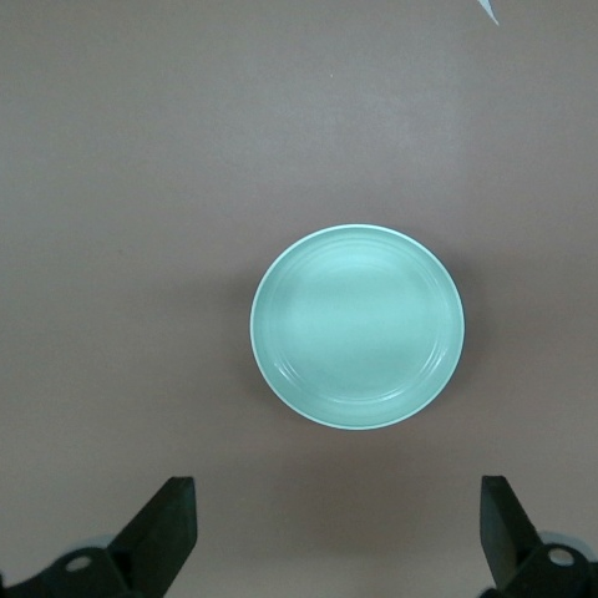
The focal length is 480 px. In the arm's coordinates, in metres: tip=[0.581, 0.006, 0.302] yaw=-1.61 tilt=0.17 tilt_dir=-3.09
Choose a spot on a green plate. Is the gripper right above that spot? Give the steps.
Green plate: at (356, 318)
Where the gripper would land: (353, 289)
Offset right in the picture ≈ 0.002 m
Offset up in the picture ≈ -0.028 m
Picture right, in the arm's axes = (cos(yaw), sin(yaw)) = (cos(-1.61), sin(-1.61)) = (-0.039, -0.999)
Picture up, in the arm's axes = (-sin(yaw), cos(yaw)) = (0.999, -0.039)
Move = offset right · picture right + offset up · picture up = 0.002 · (-0.039, -0.999) + (-0.028) · (0.999, -0.039) = (-0.028, -0.001) m
Goal = tip + move = (0.581, 0.006) + (-0.028, -0.001) = (0.553, 0.005) m
Distance to move = √((-0.028)² + (-0.001)²) = 0.028 m
Lined up (within 0.02 m)? 0.028 ≥ 0.02, so no
